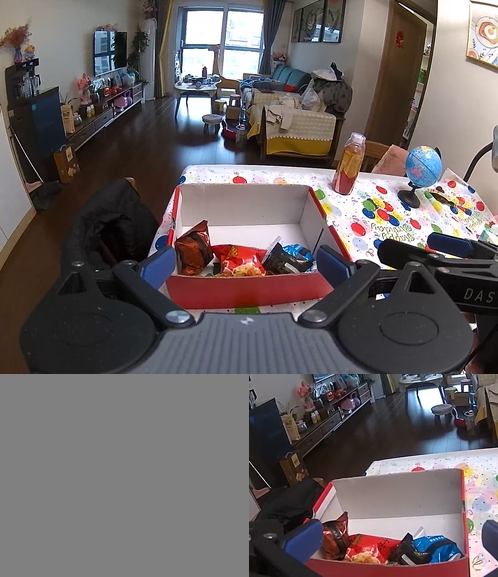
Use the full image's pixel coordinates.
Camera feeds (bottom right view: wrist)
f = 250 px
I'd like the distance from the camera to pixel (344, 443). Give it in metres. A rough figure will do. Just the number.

3.1

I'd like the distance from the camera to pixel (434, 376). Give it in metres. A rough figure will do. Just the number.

3.4

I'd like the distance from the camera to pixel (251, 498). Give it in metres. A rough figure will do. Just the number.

2.0

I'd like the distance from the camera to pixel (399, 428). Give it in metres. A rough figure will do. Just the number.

3.1

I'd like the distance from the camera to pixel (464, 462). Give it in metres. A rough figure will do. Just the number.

0.6

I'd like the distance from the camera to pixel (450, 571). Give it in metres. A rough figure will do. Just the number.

0.3

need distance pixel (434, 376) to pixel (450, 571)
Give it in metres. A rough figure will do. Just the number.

3.6

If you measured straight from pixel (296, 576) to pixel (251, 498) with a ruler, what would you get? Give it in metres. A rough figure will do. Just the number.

2.2

